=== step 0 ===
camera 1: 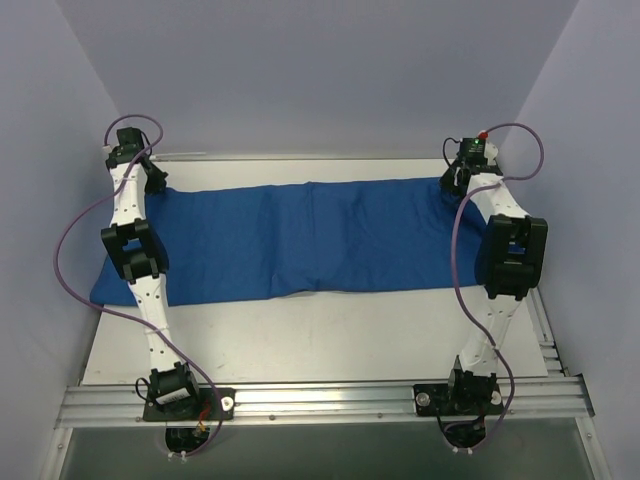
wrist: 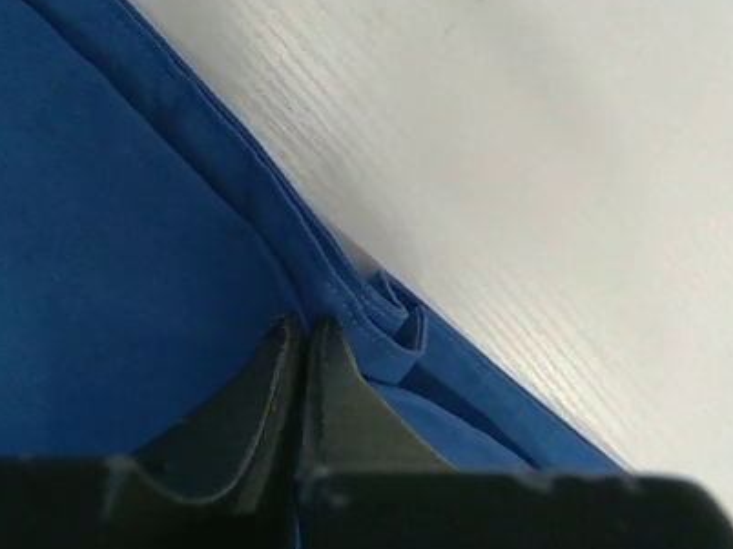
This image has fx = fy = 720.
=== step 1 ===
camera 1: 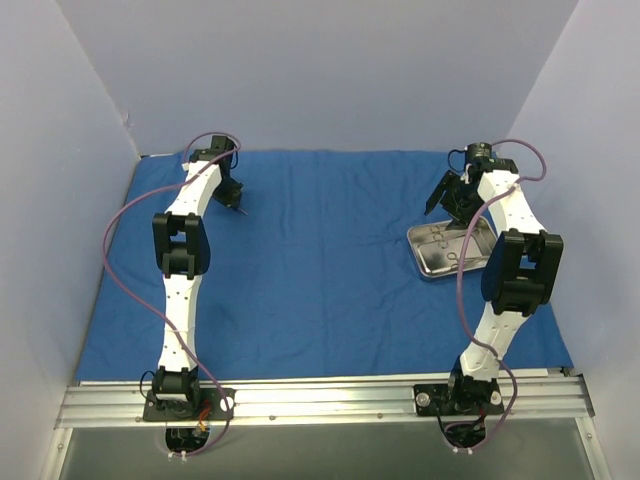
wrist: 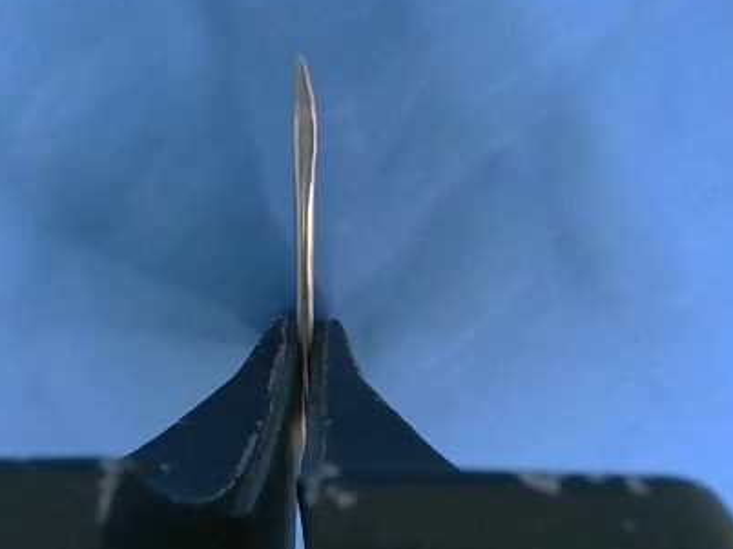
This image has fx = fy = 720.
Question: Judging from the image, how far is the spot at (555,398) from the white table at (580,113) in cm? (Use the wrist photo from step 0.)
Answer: 8.6 cm.

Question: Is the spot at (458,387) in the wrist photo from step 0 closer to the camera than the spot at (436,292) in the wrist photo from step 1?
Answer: No.

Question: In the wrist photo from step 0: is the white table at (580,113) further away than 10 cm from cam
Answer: Yes.

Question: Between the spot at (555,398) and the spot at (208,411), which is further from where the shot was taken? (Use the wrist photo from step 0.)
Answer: The spot at (555,398).

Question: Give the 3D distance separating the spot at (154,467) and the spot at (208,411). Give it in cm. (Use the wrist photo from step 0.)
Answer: 2.0 cm.

